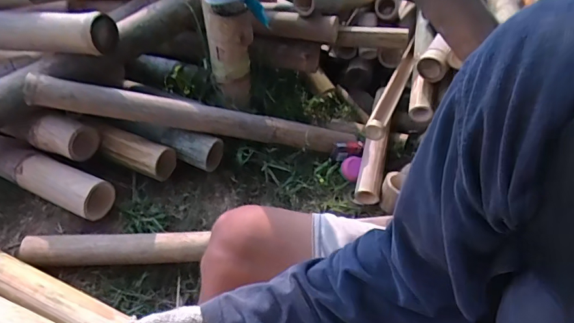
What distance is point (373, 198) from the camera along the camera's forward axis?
0.976 metres

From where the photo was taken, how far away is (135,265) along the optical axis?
0.836 metres

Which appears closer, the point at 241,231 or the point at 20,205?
the point at 241,231

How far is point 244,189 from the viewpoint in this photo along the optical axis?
1.005 meters

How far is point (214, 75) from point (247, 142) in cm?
19.9

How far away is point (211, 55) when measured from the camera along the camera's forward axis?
1.045m

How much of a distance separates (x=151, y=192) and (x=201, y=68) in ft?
1.211

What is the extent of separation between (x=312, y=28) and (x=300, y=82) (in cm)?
21.7

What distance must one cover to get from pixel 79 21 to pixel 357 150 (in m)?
0.696

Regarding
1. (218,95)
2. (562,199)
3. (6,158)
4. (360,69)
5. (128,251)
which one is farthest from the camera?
(360,69)

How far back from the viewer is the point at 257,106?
43.86 inches

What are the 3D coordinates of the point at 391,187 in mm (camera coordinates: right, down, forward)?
(239, 60, 951)

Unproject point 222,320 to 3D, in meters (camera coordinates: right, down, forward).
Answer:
(-0.070, 0.175, 0.456)

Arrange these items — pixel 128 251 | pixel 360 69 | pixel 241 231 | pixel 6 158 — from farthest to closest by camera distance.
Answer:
1. pixel 360 69
2. pixel 6 158
3. pixel 128 251
4. pixel 241 231

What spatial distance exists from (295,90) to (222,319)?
0.946 meters

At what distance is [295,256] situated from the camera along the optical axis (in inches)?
23.14

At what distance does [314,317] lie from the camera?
17.21 inches

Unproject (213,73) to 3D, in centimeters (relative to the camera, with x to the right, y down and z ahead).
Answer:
(-18.7, -22.4, 106.2)

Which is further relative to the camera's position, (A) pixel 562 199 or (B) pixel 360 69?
(B) pixel 360 69

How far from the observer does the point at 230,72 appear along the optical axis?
1.027 meters

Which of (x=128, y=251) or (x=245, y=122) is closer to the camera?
(x=128, y=251)

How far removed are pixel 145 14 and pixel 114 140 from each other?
0.308 meters

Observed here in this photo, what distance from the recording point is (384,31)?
3.573ft
